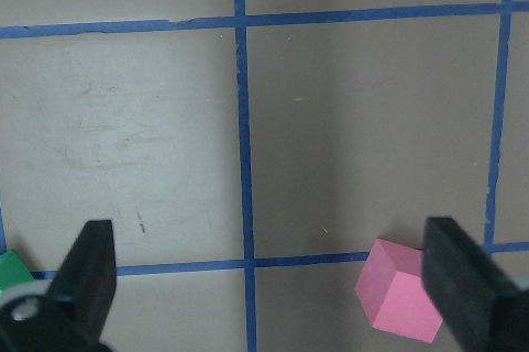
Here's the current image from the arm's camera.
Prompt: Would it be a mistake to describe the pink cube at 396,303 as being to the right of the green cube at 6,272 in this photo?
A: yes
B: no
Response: B

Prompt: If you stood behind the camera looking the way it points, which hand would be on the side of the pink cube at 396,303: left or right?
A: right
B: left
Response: A

